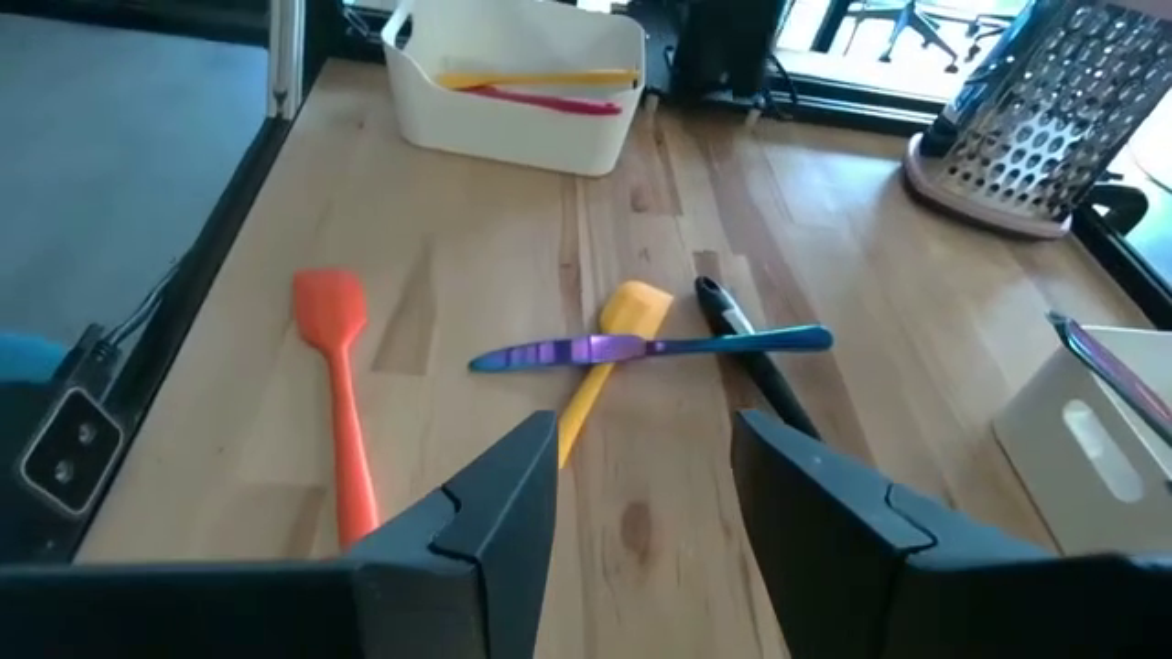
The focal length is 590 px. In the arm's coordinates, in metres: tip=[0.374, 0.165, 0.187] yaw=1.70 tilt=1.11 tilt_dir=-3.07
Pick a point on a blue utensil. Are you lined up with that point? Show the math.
Blue utensil: pixel (596, 348)
Going straight down, the gripper lands: below the picture
Gap right in the picture ≈ 0.011 m
Gap up in the picture ≈ 0.174 m
Picture right, in the arm's axes = (cos(yaw), sin(yaw)) = (cos(1.70), sin(1.70)) = (-0.129, 0.992)
Picture up, in the arm's axes = (-sin(yaw), cos(yaw)) = (-0.992, -0.129)
Move = gap right × picture right + gap up × picture up = 0.011 × (-0.129, 0.992) + 0.174 × (-0.992, -0.129) = (-0.174, -0.012) m
Goal = tip + move = (0.374, 0.165) + (-0.174, -0.012) = (0.200, 0.153) m
Length of the move = √((-0.174)² + (-0.012)²) = 0.174 m
Lined up (within 0.02 m)? 0.174 ≥ 0.02, so no
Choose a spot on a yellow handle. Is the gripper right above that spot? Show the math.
Yellow handle: pixel (599, 75)
Going straight down, the gripper lands: below the picture
Gap right in the picture ≈ 0.005 m
Gap up in the picture ≈ 0.404 m
Picture right, in the arm's axes = (cos(yaw), sin(yaw)) = (cos(1.70), sin(1.70)) = (-0.129, 0.992)
Picture up, in the arm's axes = (-sin(yaw), cos(yaw)) = (-0.992, -0.129)
Move = gap right × picture right + gap up × picture up = 0.005 × (-0.129, 0.992) + 0.404 × (-0.992, -0.129) = (-0.401, -0.047) m
Goal = tip + move = (0.374, 0.165) + (-0.401, -0.047) = (-0.027, 0.118) m
Length of the move = √((-0.401)² + (-0.047)²) = 0.404 m
Lined up (within 0.02 m)? 0.404 ≥ 0.02, so no
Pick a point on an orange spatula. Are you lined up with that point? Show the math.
Orange spatula: pixel (326, 290)
Going straight down, the gripper lands: below the picture
Gap right in the picture ≈ -0.156 m
Gap up in the picture ≈ 0.199 m
Picture right, in the arm's axes = (cos(yaw), sin(yaw)) = (cos(1.70), sin(1.70)) = (-0.129, 0.992)
Picture up, in the arm's axes = (-sin(yaw), cos(yaw)) = (-0.992, -0.129)
Move = gap right × picture right + gap up × picture up = -0.156 × (-0.129, 0.992) + 0.199 × (-0.992, -0.129) = (-0.177, -0.180) m
Goal = tip + move = (0.374, 0.165) + (-0.177, -0.180) = (0.197, -0.015) m
Length of the move = √((-0.177)² + (-0.180)²) = 0.252 m
Lined up (within 0.02 m)? 0.252 ≥ 0.02, so no
